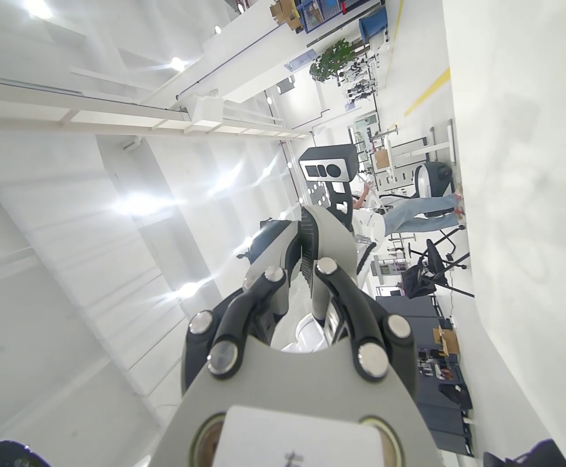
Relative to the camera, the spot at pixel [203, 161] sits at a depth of 4.8 metres.
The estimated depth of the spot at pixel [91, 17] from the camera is 3.3 metres.
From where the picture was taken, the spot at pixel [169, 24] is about 4.2 metres away.
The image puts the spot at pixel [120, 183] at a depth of 3.8 metres.
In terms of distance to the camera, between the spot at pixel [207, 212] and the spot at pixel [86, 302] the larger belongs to the spot at pixel [207, 212].
